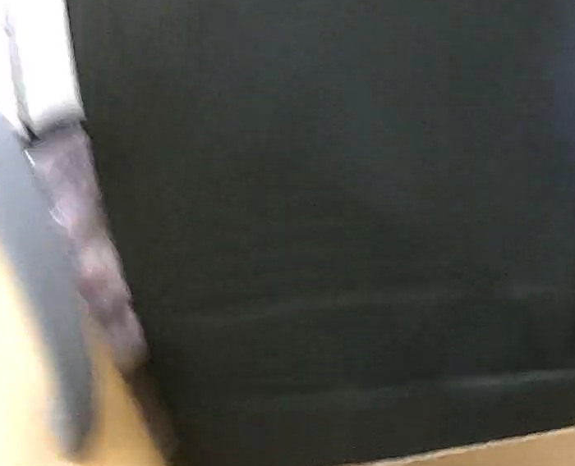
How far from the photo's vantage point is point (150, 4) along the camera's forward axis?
10.88 inches

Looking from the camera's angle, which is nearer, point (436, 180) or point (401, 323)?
point (436, 180)

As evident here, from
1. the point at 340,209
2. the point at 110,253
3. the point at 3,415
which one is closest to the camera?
the point at 3,415

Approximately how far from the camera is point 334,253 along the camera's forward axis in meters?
0.313

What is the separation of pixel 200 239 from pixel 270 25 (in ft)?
0.373

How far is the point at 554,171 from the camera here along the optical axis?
27.4cm

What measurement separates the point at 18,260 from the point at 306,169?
0.539ft

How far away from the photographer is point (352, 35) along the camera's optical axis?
0.269 metres

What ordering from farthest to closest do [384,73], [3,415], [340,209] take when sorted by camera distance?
[340,209] > [384,73] > [3,415]

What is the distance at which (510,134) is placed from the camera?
0.272 m

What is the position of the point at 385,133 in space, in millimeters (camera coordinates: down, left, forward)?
(-47, -44, 284)

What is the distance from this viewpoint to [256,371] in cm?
34.5

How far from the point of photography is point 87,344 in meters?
0.184

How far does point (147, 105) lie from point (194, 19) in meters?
0.048

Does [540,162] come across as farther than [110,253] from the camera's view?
No

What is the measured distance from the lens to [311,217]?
1.007 feet

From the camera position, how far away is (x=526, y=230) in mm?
290

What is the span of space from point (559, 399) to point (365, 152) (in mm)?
185

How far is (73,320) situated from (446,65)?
190 mm

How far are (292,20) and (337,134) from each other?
0.059m

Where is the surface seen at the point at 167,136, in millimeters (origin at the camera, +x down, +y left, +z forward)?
(-49, 60, 300)

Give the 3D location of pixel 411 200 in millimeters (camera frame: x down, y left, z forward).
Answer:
(-16, -60, 296)

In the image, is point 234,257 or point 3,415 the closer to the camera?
point 3,415
